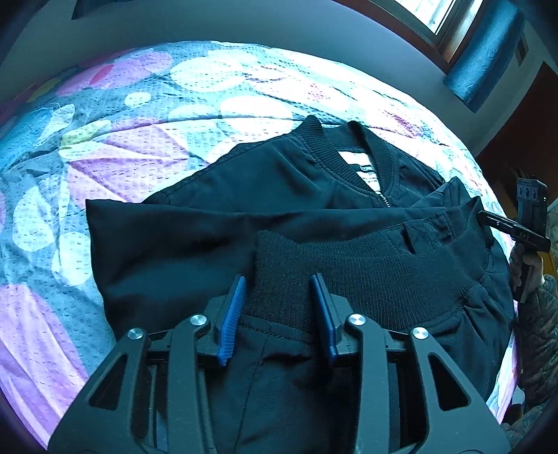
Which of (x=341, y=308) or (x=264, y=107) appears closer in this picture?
(x=341, y=308)

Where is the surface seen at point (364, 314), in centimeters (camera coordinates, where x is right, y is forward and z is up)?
(5.3, 11.9, -5.5)

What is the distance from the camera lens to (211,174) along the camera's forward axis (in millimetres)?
153

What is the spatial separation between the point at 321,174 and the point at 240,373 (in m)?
0.171

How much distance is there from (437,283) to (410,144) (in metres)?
0.298

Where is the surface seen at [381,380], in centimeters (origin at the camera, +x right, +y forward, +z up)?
(2.9, 4.4, -4.4)

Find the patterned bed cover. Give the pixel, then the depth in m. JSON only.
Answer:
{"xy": [139, 115], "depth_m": 0.179}

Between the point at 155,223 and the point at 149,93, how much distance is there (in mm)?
217

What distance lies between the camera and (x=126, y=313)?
0.091m

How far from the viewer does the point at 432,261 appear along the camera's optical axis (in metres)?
0.155

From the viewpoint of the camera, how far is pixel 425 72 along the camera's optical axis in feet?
2.094

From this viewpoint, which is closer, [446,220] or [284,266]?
[284,266]

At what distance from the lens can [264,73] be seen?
282mm

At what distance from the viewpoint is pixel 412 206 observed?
0.708 ft

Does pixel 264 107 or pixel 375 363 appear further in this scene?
pixel 264 107

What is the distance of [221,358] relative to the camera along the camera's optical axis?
0.199 feet

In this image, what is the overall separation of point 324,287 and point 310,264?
34 millimetres

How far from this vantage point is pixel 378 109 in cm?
34.4
